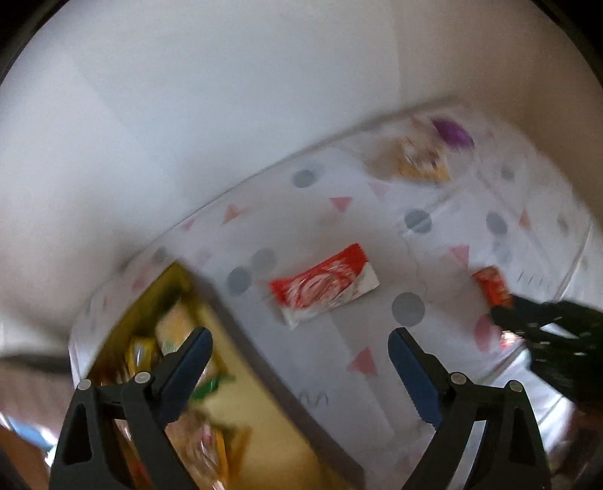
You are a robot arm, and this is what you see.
1. Distance of pixel (x=464, y=303) from the lens?
15 centimeters
2. Identify whichever of pixel (x=274, y=267) and pixel (x=132, y=185) lies farther from the camera.
Pixel (x=132, y=185)
3. Which one is farther, camera-wise: pixel (x=298, y=223) or pixel (x=202, y=180)?
Pixel (x=202, y=180)
4. Find the distance between pixel (x=132, y=185) and pixel (x=178, y=306).
19 centimeters
5. Is pixel (x=237, y=334) less than 14 centimeters from the camera? Write 1 for yes and 0 for no.
0
6. Estimate depth: pixel (x=178, y=306).
23 centimeters
